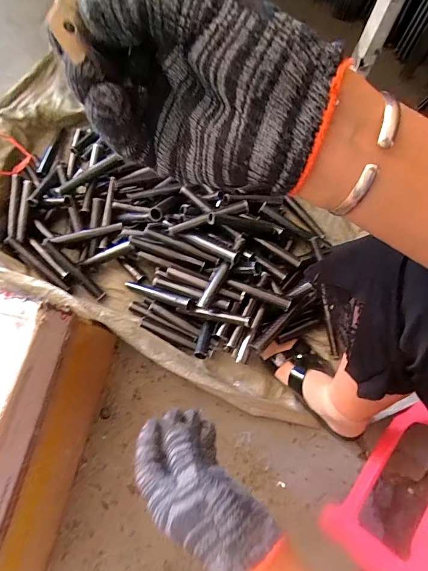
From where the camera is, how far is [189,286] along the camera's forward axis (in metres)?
0.630

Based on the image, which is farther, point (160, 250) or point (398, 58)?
point (398, 58)

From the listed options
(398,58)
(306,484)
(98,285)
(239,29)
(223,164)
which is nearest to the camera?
(239,29)

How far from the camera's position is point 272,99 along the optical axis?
14.6cm

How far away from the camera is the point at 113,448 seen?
62.0 centimetres

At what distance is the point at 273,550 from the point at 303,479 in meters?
0.409

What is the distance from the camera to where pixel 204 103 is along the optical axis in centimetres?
16.7

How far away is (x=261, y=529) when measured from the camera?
0.258 m

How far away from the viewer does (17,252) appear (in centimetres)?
65.4

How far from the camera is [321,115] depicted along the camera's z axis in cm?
14.8

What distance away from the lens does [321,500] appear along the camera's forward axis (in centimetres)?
59.5

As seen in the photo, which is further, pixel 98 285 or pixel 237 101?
pixel 98 285

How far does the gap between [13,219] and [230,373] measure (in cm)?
52.5

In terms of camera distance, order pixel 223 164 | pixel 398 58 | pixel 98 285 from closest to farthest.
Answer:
1. pixel 223 164
2. pixel 98 285
3. pixel 398 58

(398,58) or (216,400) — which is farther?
(398,58)

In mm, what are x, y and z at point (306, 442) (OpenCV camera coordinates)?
(173, 292, 628)

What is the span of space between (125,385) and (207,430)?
0.344 meters

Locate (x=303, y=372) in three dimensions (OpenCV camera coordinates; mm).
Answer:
(159, 154, 594)

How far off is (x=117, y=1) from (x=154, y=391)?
60.8 centimetres

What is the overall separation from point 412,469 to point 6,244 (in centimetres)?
86.7

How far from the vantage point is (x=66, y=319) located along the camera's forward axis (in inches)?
17.51

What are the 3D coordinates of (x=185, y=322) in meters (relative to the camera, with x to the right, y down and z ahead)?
(-0.055, 0.071, 0.646)

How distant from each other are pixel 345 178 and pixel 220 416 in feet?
1.828
